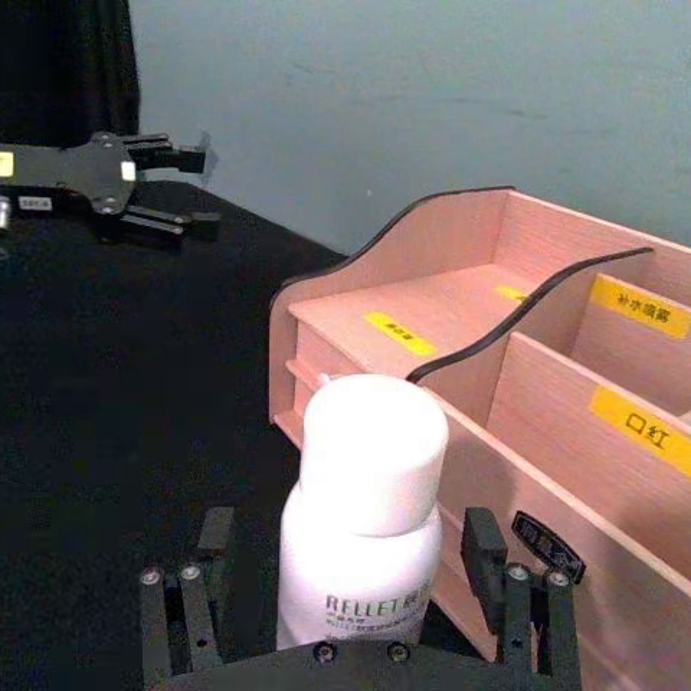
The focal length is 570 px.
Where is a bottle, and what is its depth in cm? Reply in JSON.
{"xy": [360, 546], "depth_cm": 13.6}
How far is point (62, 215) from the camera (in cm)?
35.8
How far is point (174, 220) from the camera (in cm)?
35.0
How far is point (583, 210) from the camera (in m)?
0.428
